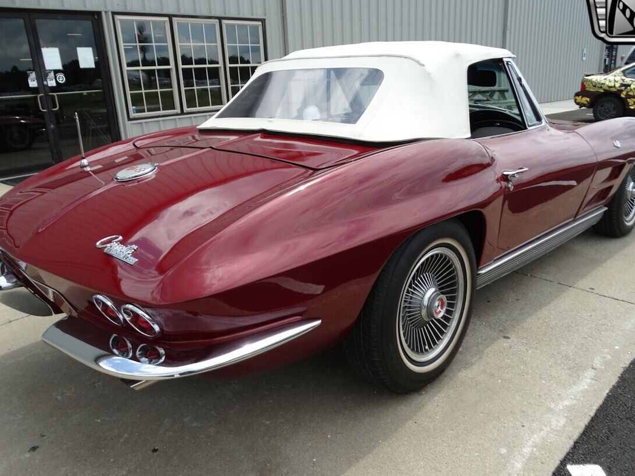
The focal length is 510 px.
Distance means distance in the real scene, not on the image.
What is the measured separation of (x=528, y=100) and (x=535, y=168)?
0.63m

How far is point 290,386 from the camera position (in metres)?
2.42

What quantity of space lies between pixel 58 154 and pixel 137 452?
588 centimetres

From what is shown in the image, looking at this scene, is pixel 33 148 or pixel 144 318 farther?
pixel 33 148

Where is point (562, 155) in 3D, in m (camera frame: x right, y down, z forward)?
(1.46, -0.49, 3.04)

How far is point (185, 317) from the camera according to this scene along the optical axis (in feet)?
5.09

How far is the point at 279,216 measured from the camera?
171cm

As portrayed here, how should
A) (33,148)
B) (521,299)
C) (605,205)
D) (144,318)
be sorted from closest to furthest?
(144,318) < (521,299) < (605,205) < (33,148)

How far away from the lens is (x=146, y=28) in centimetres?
726

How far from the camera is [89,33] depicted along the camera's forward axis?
678 centimetres

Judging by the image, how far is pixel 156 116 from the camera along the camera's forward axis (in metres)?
7.69

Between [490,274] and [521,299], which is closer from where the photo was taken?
[490,274]

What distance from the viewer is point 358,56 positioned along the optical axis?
2777mm

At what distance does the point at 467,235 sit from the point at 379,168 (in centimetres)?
62

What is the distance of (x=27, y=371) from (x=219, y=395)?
3.45 ft

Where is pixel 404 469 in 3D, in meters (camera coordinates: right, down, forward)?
(0.32, 0.86, 1.91)

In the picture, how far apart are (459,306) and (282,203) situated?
1.14 metres

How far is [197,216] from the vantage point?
5.87ft

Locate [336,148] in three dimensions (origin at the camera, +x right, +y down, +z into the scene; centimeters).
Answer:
(9, -41, 231)

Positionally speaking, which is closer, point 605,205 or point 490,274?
point 490,274

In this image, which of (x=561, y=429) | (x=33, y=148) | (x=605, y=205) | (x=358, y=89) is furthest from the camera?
(x=33, y=148)

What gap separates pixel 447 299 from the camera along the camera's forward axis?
7.97 feet

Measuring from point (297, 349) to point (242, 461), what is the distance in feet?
1.76
